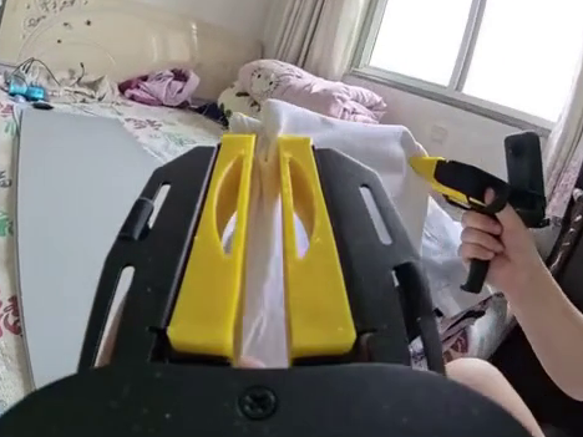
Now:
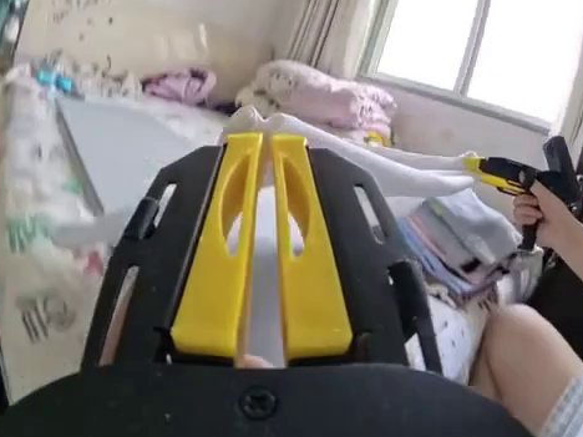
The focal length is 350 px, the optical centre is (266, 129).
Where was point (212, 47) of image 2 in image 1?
[201, 45]
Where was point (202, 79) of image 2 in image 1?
[184, 79]
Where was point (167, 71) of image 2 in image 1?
[148, 73]
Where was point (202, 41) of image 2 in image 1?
[193, 38]
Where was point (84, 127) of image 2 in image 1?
[38, 147]
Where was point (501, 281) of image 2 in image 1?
[475, 325]
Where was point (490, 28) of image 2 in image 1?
[488, 19]
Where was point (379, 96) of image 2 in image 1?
[364, 97]
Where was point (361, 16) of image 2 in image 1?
[351, 9]
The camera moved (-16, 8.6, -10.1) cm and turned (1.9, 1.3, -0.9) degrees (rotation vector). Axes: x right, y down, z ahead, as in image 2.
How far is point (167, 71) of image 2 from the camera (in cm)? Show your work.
In image 1: (148, 73)
Lens distortion: small
Without the rotation = (148, 73) rotated by (-1.9, -1.3, 0.9) degrees = (140, 83)
Disparity in x = 140 − 167 = -27 px
Pixels from centre = 140 − 266 = -126 px
Depth = (focal length × move right − pixels from centre × move ahead) ÷ disparity = (350 × (-16) − (-126) × (-10.1)) ÷ (-27) = (-5600 − 1272.6) ÷ (-27) = -6872.6 ÷ (-27) = 254.5 cm
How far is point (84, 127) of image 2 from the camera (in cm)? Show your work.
In image 1: (38, 147)
Lens distortion: too large to triangulate
Depth ≈ 109.1 cm
